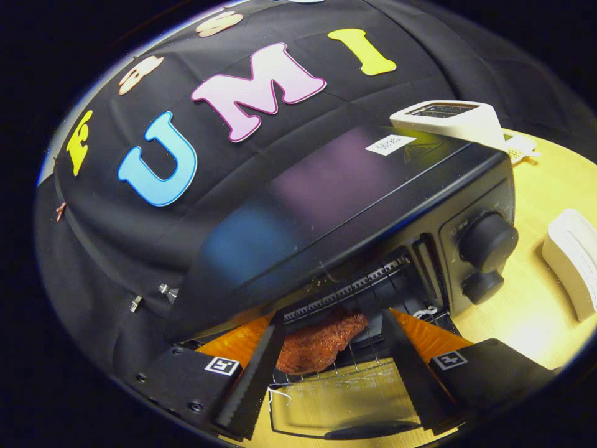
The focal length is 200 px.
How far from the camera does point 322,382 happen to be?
0.19m

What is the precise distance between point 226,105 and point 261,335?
665 millimetres

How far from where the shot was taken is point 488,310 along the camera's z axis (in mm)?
118

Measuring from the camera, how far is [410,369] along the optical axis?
0.214ft

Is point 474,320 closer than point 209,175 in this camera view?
Yes

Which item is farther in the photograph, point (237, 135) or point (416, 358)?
point (237, 135)

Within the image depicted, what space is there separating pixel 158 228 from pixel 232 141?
1.482ft

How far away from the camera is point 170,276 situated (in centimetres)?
73.5

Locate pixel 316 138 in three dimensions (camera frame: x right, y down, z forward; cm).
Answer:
(4.7, -29.8, 56.7)

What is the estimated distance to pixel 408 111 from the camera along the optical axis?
0.899 feet

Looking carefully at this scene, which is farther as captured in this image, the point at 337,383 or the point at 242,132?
the point at 242,132

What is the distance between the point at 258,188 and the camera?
2.083ft

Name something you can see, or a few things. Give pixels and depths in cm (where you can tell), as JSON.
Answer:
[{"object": "black glossy toaster oven", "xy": [359, 192]}, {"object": "wire rack", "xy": [353, 292]}, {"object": "white slot toaster", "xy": [453, 117], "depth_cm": 16.4}, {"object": "light wood tabletop", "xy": [546, 299]}]

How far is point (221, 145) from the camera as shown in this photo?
0.56m

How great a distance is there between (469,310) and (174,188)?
0.80m

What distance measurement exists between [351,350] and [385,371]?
0.06 meters

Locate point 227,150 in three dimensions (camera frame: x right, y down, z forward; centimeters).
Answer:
(-22.7, -26.0, 57.0)

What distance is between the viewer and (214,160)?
58.0 cm
